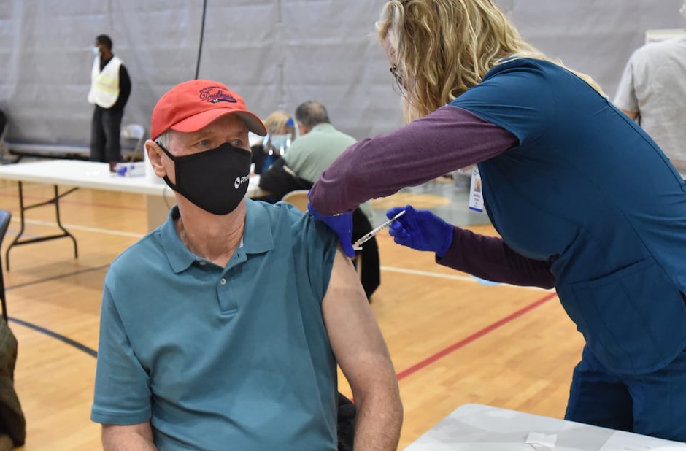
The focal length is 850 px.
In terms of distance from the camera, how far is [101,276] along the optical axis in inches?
237

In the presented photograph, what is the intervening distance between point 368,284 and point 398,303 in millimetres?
321

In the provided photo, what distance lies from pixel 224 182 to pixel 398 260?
4.94 meters

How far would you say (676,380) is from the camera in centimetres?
138

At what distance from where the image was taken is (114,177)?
18.2 ft

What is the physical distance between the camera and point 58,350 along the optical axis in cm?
432

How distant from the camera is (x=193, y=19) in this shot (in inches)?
390

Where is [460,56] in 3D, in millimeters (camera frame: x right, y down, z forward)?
(185, -267, 1371)

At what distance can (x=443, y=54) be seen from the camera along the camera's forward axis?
137cm

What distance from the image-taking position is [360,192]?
4.26 ft

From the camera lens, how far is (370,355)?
1649mm

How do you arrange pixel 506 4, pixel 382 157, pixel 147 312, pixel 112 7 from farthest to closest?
pixel 112 7 → pixel 506 4 → pixel 147 312 → pixel 382 157

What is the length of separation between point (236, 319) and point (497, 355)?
9.39 feet

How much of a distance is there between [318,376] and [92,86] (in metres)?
8.47

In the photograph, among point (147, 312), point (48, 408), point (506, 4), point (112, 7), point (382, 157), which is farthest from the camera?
point (112, 7)

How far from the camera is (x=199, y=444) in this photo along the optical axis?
153 cm

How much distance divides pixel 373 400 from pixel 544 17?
6.81 meters

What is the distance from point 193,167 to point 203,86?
0.17 meters

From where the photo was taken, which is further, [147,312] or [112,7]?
[112,7]

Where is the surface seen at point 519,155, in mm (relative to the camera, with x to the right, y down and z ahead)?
(270, -106, 1324)

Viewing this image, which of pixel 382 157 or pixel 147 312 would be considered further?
pixel 147 312

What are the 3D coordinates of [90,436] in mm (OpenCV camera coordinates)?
(-983, 823, 3243)

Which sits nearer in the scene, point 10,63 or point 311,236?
point 311,236
